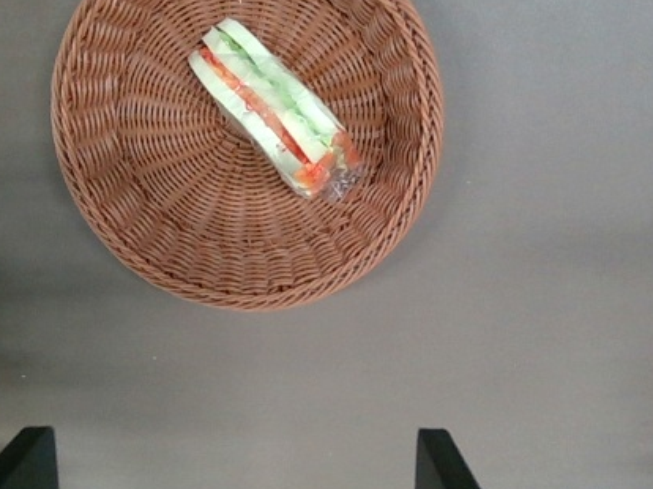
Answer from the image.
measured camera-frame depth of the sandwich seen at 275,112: 40.2 centimeters.
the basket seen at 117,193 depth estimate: 49.3 centimeters.
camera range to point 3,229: 53.3 centimeters.
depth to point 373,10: 43.9 centimeters.
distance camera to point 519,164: 51.4 centimeters.
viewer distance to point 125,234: 48.7 centimeters.
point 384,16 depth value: 43.6 centimeters.
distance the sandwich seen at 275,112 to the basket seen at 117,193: 17.1 centimeters.
